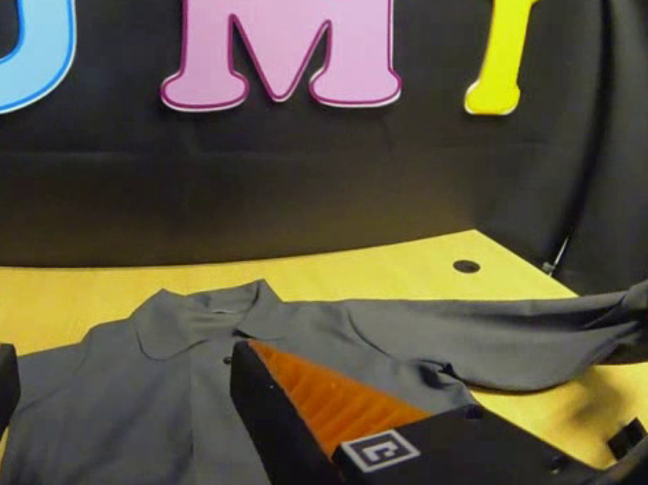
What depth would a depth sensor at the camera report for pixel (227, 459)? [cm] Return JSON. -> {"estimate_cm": 39.7}
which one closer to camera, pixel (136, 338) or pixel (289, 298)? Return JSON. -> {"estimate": "pixel (136, 338)"}
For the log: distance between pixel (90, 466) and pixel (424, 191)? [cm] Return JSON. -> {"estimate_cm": 70.6}
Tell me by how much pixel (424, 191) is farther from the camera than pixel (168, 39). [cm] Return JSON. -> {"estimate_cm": 33.8}
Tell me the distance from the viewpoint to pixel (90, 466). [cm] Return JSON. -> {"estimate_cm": 35.3}
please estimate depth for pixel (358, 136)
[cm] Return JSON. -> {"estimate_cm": 68.2}
